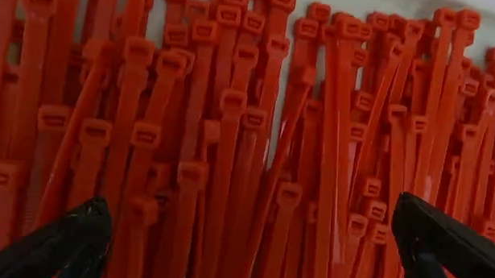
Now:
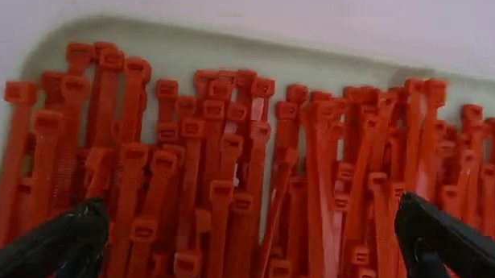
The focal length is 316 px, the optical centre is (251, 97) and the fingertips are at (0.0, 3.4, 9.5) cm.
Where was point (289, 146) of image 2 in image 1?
[307, 65]
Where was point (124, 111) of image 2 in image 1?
[128, 5]
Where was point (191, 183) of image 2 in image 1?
[199, 91]
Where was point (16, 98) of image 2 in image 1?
out of view
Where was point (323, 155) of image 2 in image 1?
[343, 80]
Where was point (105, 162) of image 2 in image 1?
[104, 57]
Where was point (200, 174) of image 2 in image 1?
[211, 82]
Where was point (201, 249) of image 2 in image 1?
[208, 160]
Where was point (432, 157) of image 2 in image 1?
[455, 94]
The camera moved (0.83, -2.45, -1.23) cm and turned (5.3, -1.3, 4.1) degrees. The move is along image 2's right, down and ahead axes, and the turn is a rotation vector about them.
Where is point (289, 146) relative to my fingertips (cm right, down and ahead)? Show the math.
In image 1: (307, 65)
Lens distortion: small
Corrected for the turn = (307, 65) rotated by (-5.3, 1.3, -4.1) degrees = (313, 90)
Disparity in y = 90 - 146 = -56 px
Pixels from centre = 90 - 97 = -7 px
Depth = (focal length * move down - pixels from centre * move ahead) / disparity = (316 * (-2.45) - (-7) * (-1.23)) / (-56) = (-774.2 - 8.61) / (-56) = -782.81 / (-56) = 14.0 cm
Right of the camera = (x - centre x) * depth / focal length = (289 - 251) * 14.0 / 316 = 1.7 cm
Down from the camera = (y - centre y) * depth / focal length = (146 - 97) * 14.0 / 316 = 2.2 cm
Offset = (right, down, depth) - fingertips = (1.7, 2.2, 14.0) - (0.0, 3.4, 9.5) = (1.7, -1.2, 4.5) cm
Between the fingers? no
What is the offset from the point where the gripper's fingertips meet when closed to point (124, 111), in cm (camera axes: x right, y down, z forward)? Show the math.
In image 1: (128, 5)
Lens distortion: small
Corrected for the turn = (128, 5) rotated by (-5.3, 1.3, -4.1) degrees = (134, 45)
Disparity in y = 45 - 111 = -66 px
Pixels from centre = 45 - 97 = -52 px
Depth = (focal length * move down - pixels from centre * move ahead) / disparity = (316 * (-2.45) - (-52) * (-1.23)) / (-66) = (-774.2 - 63.96) / (-66) = -838.16 / (-66) = 12.7 cm
Right of the camera = (x - centre x) * depth / focal length = (124 - 251) * 12.7 / 316 = -5.1 cm
Down from the camera = (y - centre y) * depth / focal length = (111 - 97) * 12.7 / 316 = 0.6 cm
Offset = (right, down, depth) - fingertips = (-5.1, 0.6, 12.7) - (0.0, 3.4, 9.5) = (-5.1, -2.8, 3.2) cm
Between the fingers? no
